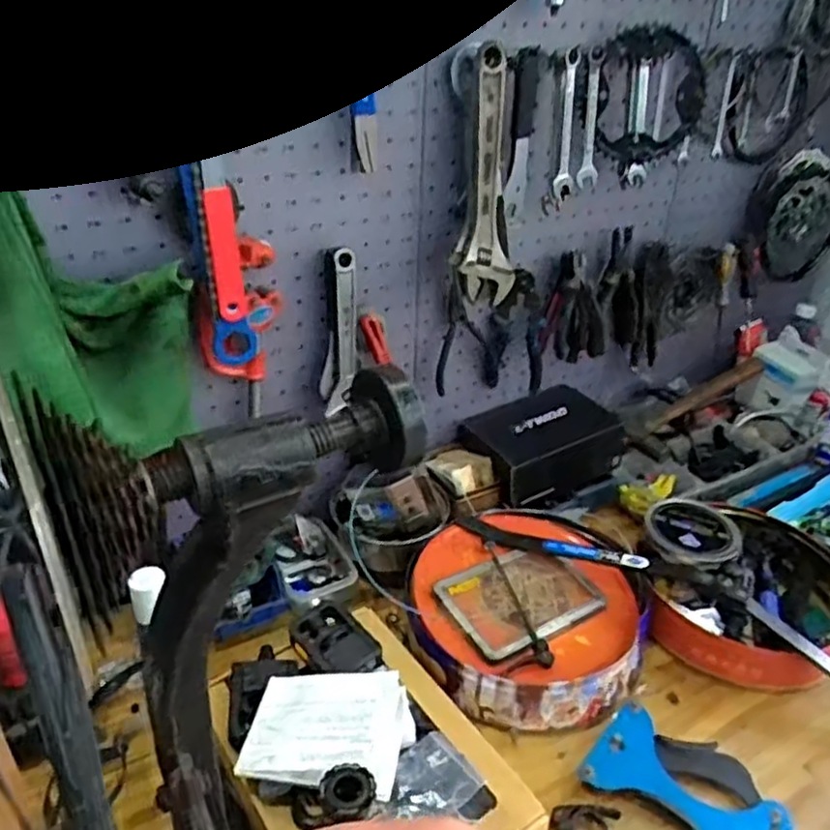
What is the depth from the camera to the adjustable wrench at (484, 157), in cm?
84.4
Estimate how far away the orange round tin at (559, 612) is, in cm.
88.4
